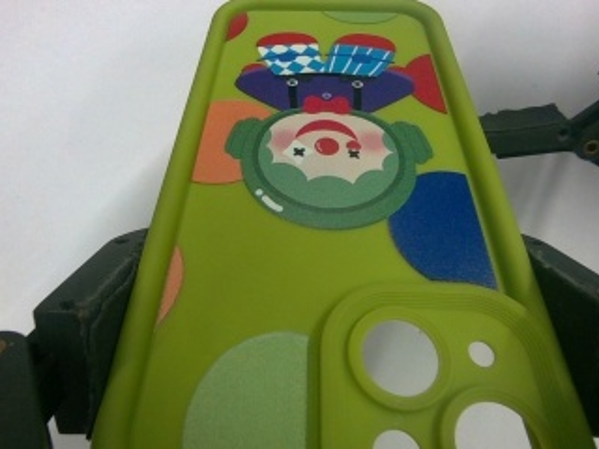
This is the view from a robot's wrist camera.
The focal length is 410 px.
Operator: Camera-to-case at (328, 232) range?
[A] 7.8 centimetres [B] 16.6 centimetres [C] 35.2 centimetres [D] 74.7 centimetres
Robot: [A]
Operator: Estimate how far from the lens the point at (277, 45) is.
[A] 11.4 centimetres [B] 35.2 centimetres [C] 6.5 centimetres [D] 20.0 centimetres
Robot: [A]
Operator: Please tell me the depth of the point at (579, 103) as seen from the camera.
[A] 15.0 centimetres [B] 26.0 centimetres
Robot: [B]
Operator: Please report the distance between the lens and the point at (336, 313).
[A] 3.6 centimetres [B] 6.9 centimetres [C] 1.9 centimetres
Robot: [B]
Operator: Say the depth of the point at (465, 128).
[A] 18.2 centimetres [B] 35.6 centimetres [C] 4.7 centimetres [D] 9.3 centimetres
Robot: [D]
